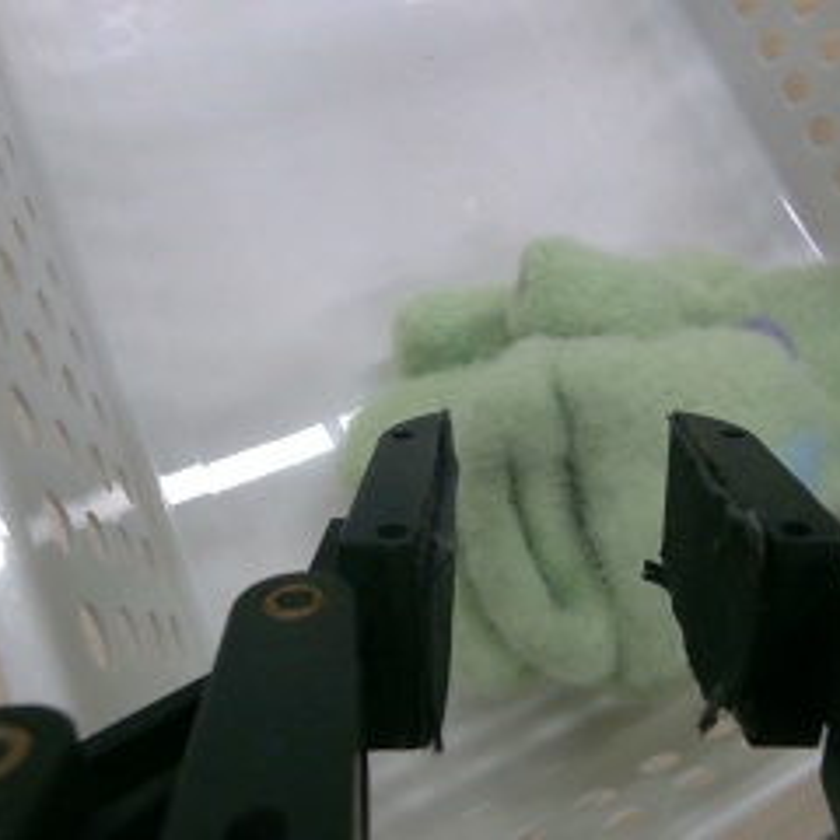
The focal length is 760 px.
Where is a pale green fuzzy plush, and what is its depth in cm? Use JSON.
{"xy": [561, 358], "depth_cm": 13.2}
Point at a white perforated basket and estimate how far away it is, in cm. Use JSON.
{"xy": [173, 180], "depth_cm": 18.4}
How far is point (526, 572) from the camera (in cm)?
13.6
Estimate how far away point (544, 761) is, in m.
0.17
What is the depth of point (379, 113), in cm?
20.3
